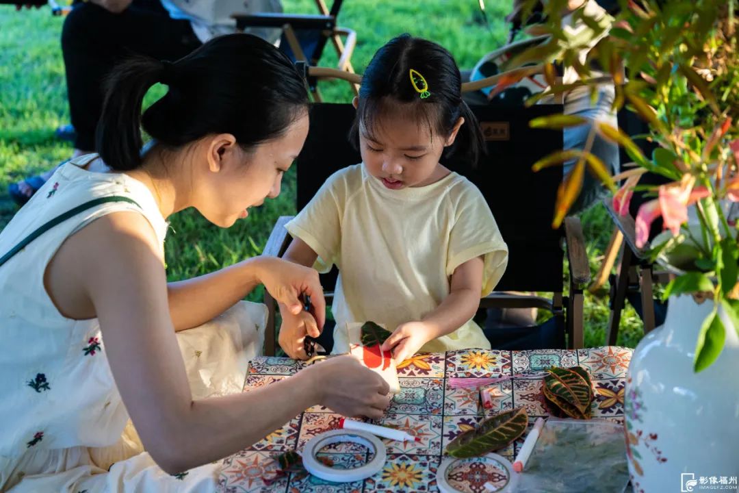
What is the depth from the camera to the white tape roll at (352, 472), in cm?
130.8
